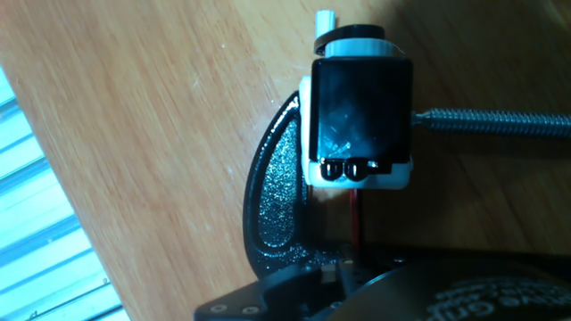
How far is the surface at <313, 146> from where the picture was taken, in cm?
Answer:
Around 17.8 centimeters.
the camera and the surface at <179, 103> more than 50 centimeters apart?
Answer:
no
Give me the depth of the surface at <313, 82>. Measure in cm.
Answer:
I'd estimate 17.7 centimeters.
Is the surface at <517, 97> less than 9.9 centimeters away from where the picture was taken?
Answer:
no
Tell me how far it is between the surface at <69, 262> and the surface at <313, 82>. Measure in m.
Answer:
~0.229 meters
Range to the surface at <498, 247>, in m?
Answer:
Around 0.256 meters.
